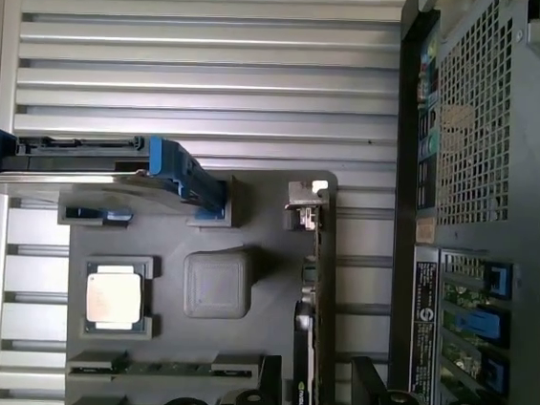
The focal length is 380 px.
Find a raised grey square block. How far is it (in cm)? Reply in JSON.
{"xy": [216, 284], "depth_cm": 16.2}
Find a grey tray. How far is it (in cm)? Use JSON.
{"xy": [269, 194], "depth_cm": 30.4}
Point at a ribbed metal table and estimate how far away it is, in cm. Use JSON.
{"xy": [203, 76], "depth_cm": 31.5}
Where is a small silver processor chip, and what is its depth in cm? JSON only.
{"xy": [114, 299], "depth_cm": 28.5}
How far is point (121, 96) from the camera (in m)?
0.315
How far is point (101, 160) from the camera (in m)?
0.155
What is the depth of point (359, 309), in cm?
30.4
